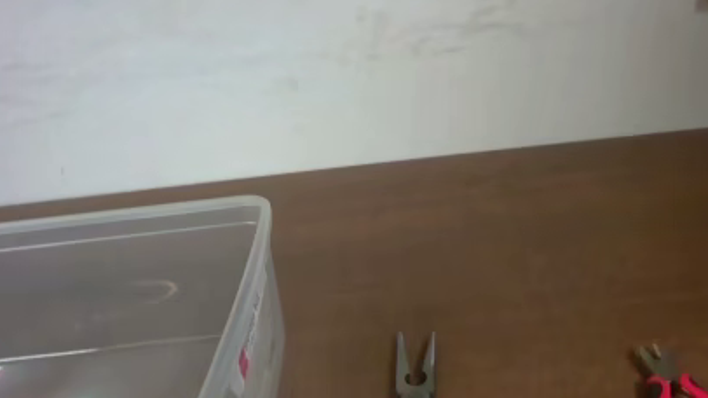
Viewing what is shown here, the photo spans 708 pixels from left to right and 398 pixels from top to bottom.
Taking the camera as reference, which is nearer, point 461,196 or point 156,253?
point 156,253

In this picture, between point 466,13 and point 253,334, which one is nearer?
point 253,334

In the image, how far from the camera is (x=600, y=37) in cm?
55.3

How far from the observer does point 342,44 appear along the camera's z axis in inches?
22.31

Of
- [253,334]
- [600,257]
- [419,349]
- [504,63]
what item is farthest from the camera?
[504,63]

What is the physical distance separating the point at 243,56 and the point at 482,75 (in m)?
0.240

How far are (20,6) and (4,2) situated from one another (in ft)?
0.046

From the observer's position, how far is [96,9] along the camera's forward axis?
0.562m

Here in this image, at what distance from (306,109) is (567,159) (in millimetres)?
275

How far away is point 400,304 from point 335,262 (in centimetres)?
8.0

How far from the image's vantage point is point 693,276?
375 mm

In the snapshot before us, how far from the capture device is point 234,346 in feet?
0.769

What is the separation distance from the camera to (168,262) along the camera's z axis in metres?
0.361

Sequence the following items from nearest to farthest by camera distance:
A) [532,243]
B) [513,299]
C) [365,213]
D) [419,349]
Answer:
[419,349] → [513,299] → [532,243] → [365,213]

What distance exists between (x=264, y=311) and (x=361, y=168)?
33.0cm

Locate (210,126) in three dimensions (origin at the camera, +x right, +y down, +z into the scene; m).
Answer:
(-0.149, -0.075, 0.614)

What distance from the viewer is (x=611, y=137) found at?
601 mm

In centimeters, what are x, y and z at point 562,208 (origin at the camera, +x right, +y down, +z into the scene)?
(18.4, 0.8, 48.3)

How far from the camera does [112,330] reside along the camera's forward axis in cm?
38.6

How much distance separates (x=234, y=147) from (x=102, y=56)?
0.497 feet

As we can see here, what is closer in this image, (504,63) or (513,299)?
(513,299)

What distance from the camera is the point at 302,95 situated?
593 millimetres

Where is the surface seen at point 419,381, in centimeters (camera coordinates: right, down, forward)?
(3.9, 10.6, 32.3)
